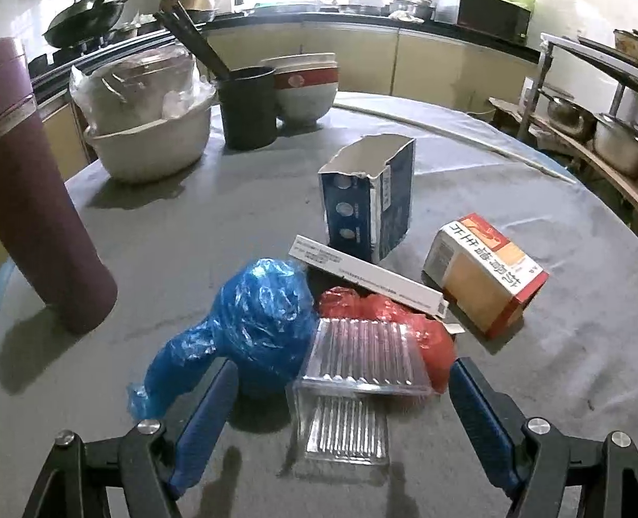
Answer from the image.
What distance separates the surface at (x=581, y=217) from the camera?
About 32.6 cm
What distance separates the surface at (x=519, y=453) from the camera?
About 5.7 cm
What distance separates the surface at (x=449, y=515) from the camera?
About 11.9 cm
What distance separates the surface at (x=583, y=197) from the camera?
About 34.7 cm
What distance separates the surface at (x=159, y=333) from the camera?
About 20.4 cm
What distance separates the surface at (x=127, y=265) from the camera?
About 25.1 cm
